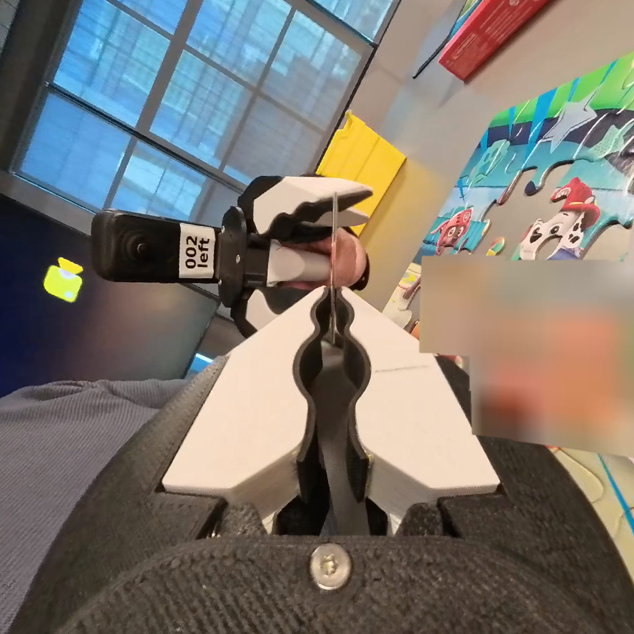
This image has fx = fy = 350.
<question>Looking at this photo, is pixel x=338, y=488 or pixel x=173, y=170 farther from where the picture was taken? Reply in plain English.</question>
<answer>Of pixel x=338, y=488 and pixel x=173, y=170, the one farther from the camera is pixel x=173, y=170.</answer>
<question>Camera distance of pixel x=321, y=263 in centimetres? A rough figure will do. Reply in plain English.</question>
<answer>Pixel x=321, y=263 is at a depth of 26 centimetres.</answer>
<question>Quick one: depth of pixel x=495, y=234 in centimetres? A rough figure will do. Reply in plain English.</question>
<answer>The estimated depth of pixel x=495, y=234 from the camera is 21 centimetres.</answer>
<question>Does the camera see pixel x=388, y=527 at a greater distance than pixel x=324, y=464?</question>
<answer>no</answer>
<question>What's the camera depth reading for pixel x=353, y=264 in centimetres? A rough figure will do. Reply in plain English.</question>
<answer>Pixel x=353, y=264 appears at a camera distance of 27 centimetres.</answer>
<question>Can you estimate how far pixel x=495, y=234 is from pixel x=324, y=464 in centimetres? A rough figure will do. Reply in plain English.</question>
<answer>Pixel x=324, y=464 and pixel x=495, y=234 sit about 24 centimetres from each other.</answer>
